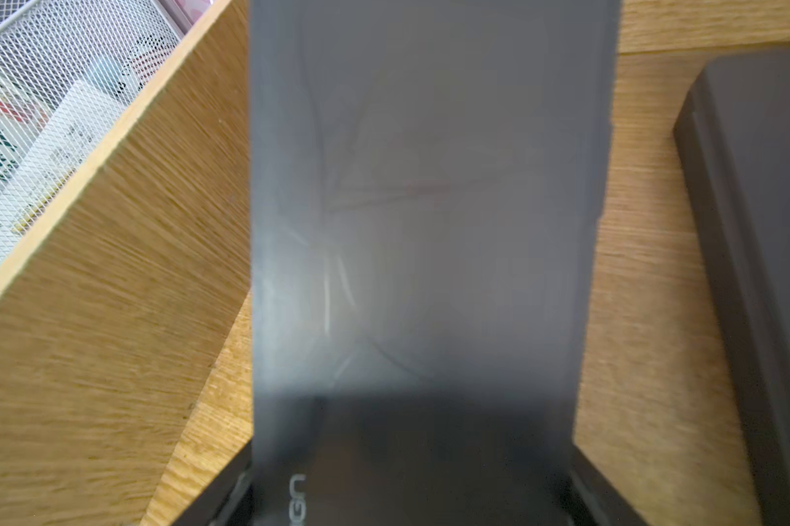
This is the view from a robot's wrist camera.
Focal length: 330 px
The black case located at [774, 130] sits 15.4 cm from the gripper's fingertips.
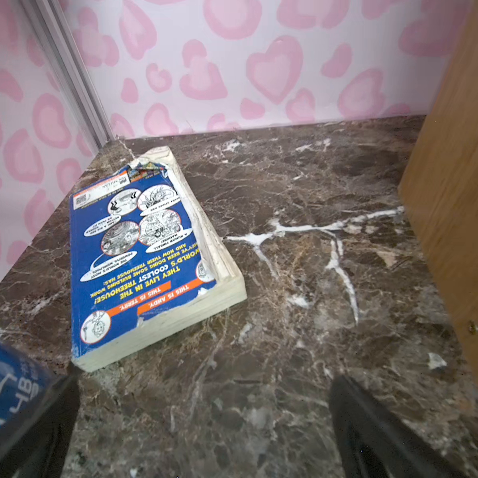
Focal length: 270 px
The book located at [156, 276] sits 11.8 cm from the gripper's fingertips.
